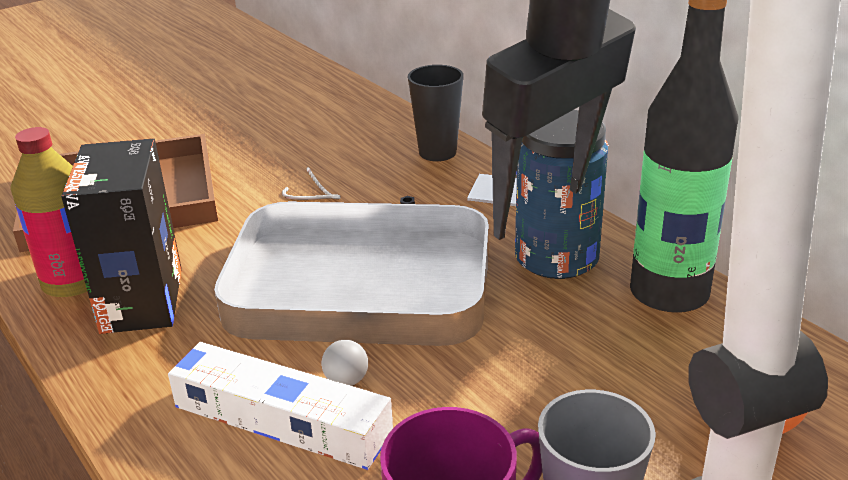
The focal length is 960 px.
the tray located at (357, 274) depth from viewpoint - 961 mm.
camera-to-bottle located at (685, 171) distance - 817 mm.
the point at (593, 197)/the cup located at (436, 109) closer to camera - The point at (593, 197).
